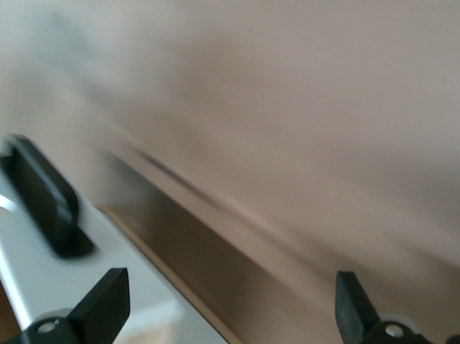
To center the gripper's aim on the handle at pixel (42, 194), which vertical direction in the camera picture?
Up, toward the handle at pixel (42, 194).

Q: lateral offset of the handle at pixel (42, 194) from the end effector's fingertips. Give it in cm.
15.1cm to the left, more or less.

